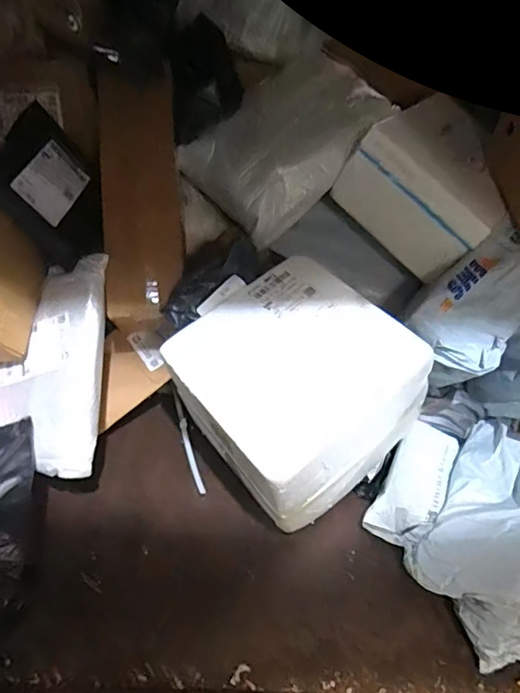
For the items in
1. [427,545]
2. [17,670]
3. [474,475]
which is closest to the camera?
[17,670]

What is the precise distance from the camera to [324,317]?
0.628 m

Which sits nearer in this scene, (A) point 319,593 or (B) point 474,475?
(A) point 319,593

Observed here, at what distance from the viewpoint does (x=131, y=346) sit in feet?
2.622

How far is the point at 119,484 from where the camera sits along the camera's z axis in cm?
69.9

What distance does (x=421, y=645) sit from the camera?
0.582 m

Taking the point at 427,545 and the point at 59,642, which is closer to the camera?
the point at 59,642

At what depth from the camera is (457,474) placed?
0.713m

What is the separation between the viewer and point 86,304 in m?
0.673

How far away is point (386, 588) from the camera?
623mm

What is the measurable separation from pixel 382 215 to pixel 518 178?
198 millimetres

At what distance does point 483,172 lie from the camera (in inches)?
28.70

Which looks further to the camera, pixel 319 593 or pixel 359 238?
pixel 359 238

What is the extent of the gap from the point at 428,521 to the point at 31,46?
0.875 m

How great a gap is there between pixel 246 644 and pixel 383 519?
234 millimetres

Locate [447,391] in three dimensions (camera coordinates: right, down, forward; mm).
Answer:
(304, 73, 788)

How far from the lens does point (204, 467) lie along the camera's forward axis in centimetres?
73.1

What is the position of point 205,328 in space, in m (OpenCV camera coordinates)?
(-0.072, -0.023, 0.644)

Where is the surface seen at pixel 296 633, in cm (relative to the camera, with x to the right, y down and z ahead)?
(4.4, 34.2, 57.9)

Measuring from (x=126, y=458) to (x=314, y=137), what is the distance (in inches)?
22.17

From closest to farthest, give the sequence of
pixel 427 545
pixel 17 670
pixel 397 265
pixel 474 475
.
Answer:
pixel 17 670 < pixel 427 545 < pixel 474 475 < pixel 397 265

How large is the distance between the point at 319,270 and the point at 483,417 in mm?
380

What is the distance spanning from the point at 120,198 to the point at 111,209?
0.071 ft
